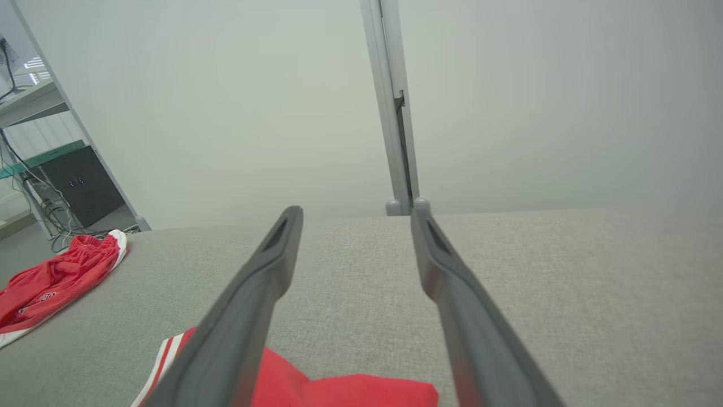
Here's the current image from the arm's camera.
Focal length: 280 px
which is nearer, pixel (352, 70) or pixel (85, 358)
Answer: pixel (85, 358)
Which is nearer to the camera, would you say: pixel (519, 168) or pixel (339, 386)?
Answer: pixel (339, 386)
I'd like the distance from the camera to pixel (329, 316). (in centimeters) Number only.
Answer: 25.8
What's the spatial distance between pixel (352, 70) and pixel (85, 358)? (in centimeters) Number only.
Answer: 60.0
